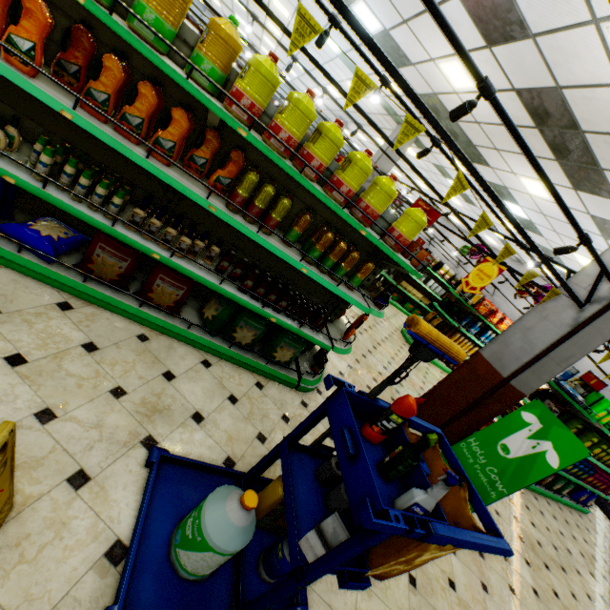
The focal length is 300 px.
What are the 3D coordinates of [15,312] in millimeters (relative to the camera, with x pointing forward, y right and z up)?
(2164, -2052, -51)

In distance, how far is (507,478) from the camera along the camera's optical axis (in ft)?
13.2

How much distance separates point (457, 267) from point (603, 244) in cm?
1210

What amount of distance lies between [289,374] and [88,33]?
10.6 ft

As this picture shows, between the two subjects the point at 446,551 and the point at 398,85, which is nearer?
the point at 446,551

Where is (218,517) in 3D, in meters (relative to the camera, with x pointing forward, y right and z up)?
(1.52, -0.43, -1.06)

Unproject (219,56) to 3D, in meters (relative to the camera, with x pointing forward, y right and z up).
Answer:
(2.11, -0.59, 1.72)

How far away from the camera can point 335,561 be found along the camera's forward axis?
52.4 inches

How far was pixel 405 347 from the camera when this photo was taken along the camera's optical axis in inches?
334

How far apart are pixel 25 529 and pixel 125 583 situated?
542mm

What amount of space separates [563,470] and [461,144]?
8379 millimetres

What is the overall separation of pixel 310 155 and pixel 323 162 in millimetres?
122

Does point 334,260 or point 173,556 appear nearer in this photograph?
point 173,556

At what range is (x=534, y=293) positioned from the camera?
9359mm

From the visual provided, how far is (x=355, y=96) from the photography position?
2.38m

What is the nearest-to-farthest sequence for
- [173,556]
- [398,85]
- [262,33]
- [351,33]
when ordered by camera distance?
[173,556], [398,85], [351,33], [262,33]

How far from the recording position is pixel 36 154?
7.18 ft

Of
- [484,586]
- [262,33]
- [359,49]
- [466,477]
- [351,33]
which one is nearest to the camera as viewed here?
[466,477]

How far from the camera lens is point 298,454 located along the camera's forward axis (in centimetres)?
201

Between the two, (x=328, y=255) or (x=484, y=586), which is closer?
(x=328, y=255)

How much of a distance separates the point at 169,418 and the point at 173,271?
127 cm

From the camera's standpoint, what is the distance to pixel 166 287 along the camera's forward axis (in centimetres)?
277

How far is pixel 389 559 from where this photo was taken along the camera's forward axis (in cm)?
170
